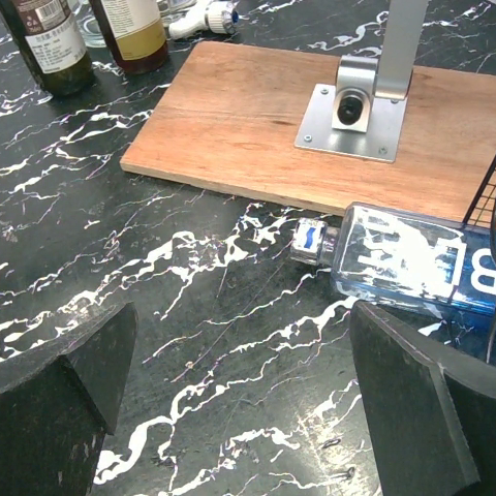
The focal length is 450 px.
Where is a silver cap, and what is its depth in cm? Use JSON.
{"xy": [309, 233], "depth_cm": 33.2}
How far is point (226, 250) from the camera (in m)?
0.412
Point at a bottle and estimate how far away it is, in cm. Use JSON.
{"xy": [38, 20], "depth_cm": 47.7}
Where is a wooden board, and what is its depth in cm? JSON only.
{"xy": [215, 140], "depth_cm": 47.2}
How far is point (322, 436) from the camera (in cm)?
31.9
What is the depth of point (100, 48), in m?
0.611
